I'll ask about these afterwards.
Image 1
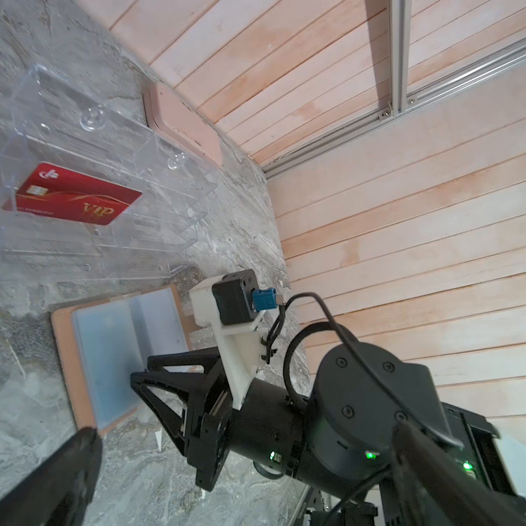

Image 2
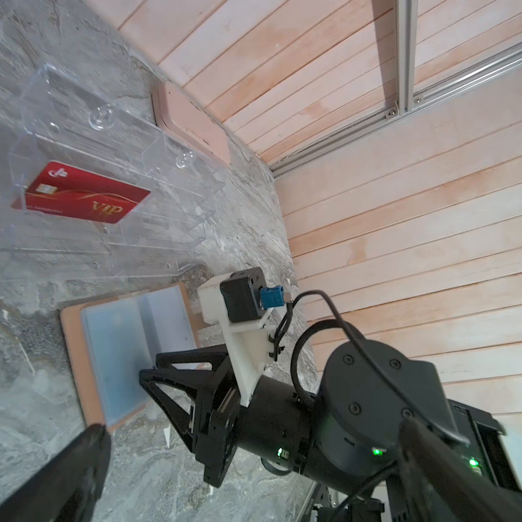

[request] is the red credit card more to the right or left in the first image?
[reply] left
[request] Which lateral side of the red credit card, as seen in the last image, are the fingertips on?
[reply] right
